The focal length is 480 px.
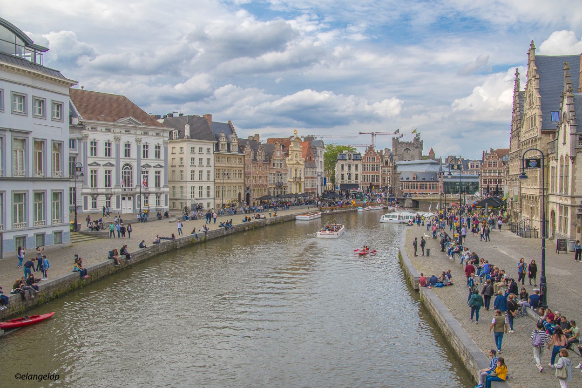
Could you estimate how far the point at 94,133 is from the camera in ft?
180

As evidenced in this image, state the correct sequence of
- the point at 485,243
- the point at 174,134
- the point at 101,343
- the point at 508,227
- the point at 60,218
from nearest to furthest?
the point at 101,343 < the point at 60,218 < the point at 485,243 < the point at 508,227 < the point at 174,134

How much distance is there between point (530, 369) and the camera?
13.2 metres

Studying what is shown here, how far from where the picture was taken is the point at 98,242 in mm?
37438

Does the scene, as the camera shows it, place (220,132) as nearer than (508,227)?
No

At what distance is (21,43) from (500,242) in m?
37.1

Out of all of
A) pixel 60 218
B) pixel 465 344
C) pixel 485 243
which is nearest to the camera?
pixel 465 344

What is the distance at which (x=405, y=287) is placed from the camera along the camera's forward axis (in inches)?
1065

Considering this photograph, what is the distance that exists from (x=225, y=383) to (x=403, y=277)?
1721 centimetres

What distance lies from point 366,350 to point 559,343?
669 cm

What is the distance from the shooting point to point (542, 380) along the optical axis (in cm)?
1256

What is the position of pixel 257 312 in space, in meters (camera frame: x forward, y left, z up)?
(22.30, 1.54, -5.47)

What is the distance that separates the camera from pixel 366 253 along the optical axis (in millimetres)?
38625

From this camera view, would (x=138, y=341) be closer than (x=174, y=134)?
Yes

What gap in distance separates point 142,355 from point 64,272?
10958 millimetres

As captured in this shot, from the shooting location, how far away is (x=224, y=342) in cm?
1848

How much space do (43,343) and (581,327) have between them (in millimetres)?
19340

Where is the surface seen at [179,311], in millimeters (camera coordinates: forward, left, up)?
(22516, 5232, -5482)

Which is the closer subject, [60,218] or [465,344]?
[465,344]

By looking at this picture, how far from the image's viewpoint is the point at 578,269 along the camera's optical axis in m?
26.1

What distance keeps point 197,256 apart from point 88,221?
12624 millimetres

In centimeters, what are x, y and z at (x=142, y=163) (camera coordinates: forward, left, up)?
(5994, 1850, 376)

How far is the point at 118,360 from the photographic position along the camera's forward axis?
55.0 feet
